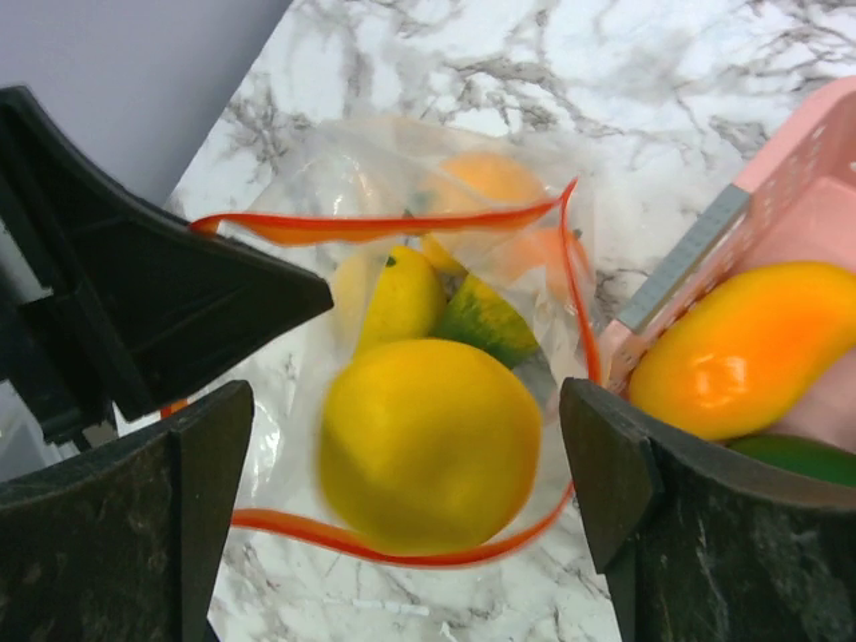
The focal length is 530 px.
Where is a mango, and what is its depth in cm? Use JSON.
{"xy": [738, 360], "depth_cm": 24.4}
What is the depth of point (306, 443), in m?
0.424
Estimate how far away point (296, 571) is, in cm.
41.2
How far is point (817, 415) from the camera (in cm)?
27.4
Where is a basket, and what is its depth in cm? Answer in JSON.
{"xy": [789, 207], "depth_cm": 28.7}
